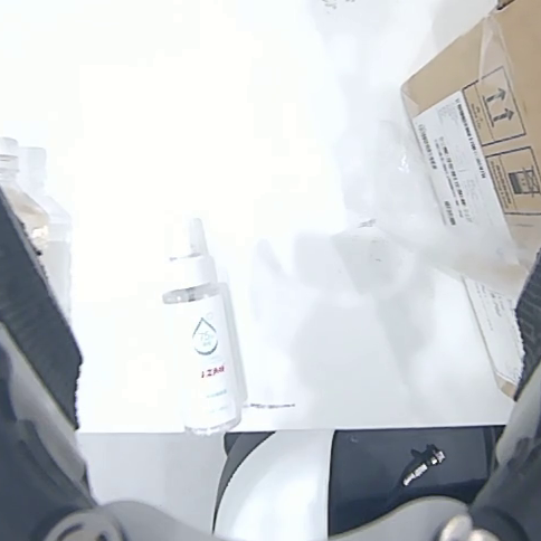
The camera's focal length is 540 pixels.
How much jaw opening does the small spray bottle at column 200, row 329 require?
~3.9 centimeters
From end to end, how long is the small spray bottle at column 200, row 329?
~13.6 centimeters
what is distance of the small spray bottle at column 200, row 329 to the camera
~33.6 centimeters
